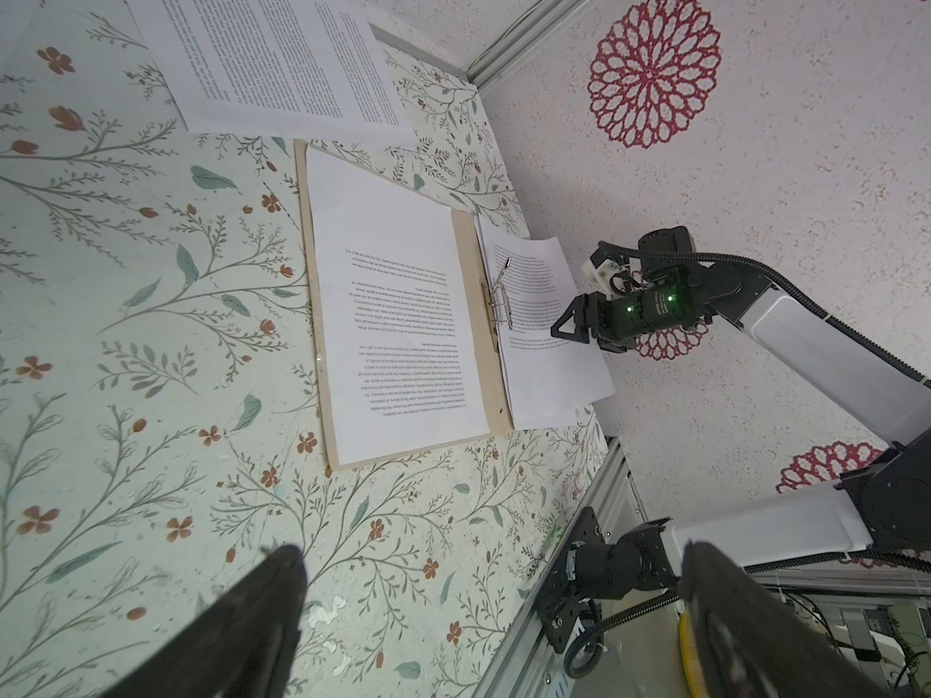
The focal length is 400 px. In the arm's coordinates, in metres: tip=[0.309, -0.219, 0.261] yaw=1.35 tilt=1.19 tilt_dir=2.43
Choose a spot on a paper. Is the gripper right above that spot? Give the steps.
Paper: at (405, 388)
Where the gripper would land: (165, 569)
Offset right in the image ≈ 0.158 m
Offset up in the image ≈ 0.155 m
Image right, in the arm's axes = (cos(yaw), sin(yaw)) = (cos(1.35), sin(1.35)) = (0.219, 0.976)
Image up, in the arm's axes = (-sin(yaw), cos(yaw)) = (-0.976, 0.219)
Move = offset right × image right + offset up × image up = 0.158 × (0.219, 0.976) + 0.155 × (-0.976, 0.219) = (-0.117, 0.188) m
New position = tip + move = (0.309, -0.219) + (-0.117, 0.188) = (0.192, -0.031) m
Distance to move = √((-0.117)² + 0.188²) = 0.221 m
Lined up (within 0.02 m)? 0.221 ≥ 0.02, so no
